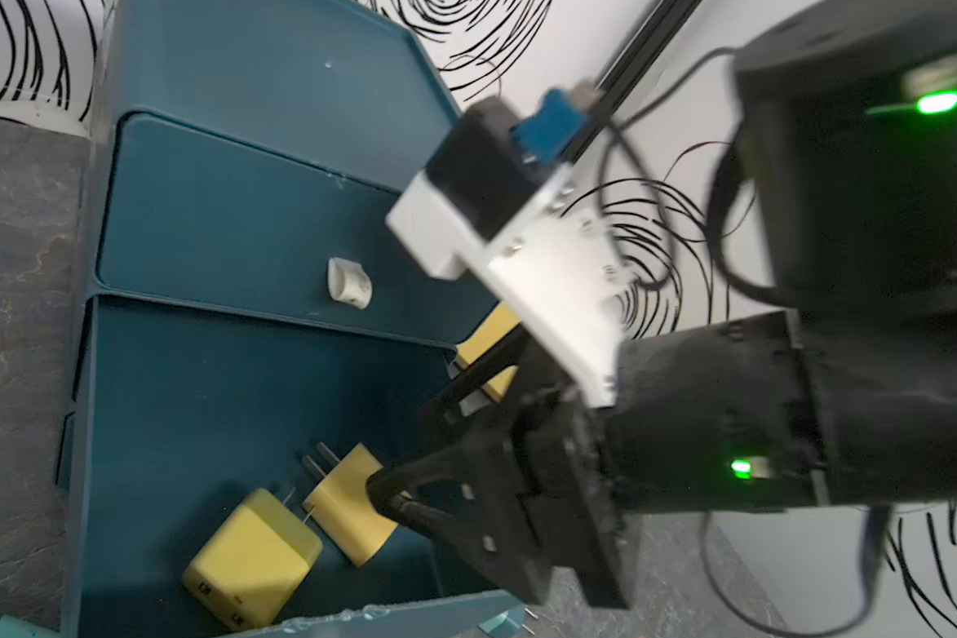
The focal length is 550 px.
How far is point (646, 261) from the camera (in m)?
0.765
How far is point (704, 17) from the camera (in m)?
0.698
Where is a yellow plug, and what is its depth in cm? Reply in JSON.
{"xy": [254, 562], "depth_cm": 23.2}
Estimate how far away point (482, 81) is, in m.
0.705
